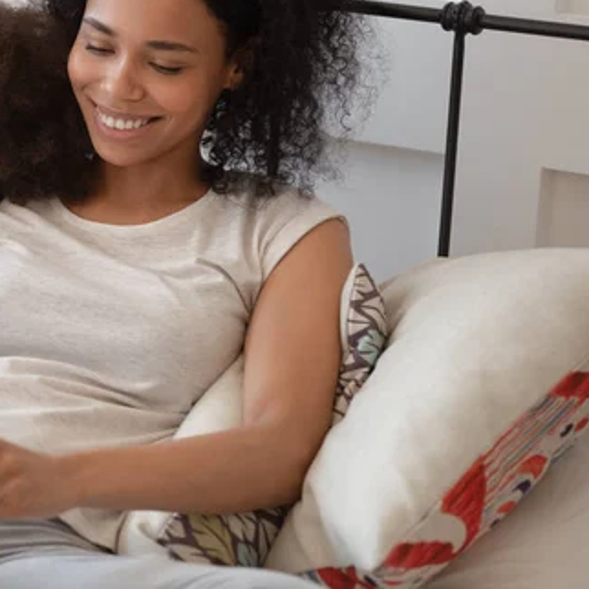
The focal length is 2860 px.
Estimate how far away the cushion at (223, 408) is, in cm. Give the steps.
Edge pixels: (362, 263), (185, 562)
Real size ≈ 29.0 cm
Size in pixels = sqrt((362 - 185)^2 + (562 - 263)^2) = 347 px
Distance from the camera = focal length * real size / size in pixels = 2860 * 29.0 / 347 = 239.0 cm
